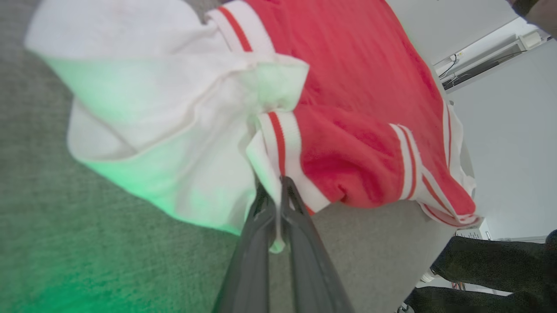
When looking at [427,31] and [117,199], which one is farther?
[427,31]

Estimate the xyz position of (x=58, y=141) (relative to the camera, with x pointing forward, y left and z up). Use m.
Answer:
(0.069, 0.073, 0.003)

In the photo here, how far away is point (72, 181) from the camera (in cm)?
6.9

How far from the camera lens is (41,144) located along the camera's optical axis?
6.6 centimetres

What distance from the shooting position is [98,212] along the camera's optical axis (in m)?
0.071

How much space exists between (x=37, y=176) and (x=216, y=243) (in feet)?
0.204

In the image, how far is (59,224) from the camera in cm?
6.5

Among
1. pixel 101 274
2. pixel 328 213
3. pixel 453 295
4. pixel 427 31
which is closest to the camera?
pixel 101 274

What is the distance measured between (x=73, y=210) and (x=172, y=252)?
35 mm

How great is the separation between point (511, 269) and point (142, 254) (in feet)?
3.174

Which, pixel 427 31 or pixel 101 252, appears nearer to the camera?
pixel 101 252

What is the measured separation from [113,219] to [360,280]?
145 millimetres

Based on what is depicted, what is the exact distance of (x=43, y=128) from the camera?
6.7cm

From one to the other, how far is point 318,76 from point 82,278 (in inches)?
6.06

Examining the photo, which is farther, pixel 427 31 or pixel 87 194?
pixel 427 31

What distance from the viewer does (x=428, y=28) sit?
2.830ft

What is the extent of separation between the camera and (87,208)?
2.75 inches

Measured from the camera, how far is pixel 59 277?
2.43 inches

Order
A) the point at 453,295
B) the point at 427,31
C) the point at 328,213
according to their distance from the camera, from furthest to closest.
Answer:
1. the point at 427,31
2. the point at 453,295
3. the point at 328,213

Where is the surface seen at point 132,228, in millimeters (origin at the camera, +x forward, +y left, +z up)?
(75, 51, -28)

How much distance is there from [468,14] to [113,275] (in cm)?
129.5

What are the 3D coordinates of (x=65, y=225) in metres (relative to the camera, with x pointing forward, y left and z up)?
(0.066, 0.067, -0.024)

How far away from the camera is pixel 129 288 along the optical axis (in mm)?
72
